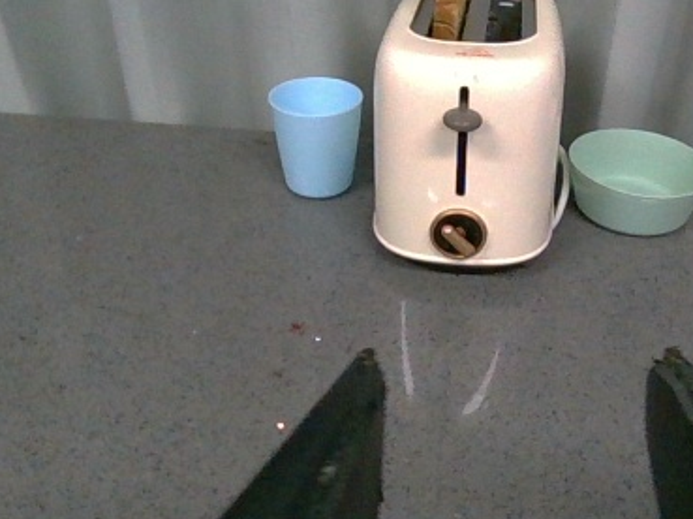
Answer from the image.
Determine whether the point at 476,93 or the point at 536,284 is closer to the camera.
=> Pretty sure it's the point at 476,93.
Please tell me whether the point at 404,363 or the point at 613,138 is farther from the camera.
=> I'd go with the point at 613,138.
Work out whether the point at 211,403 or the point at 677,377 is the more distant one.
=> Farther: the point at 211,403
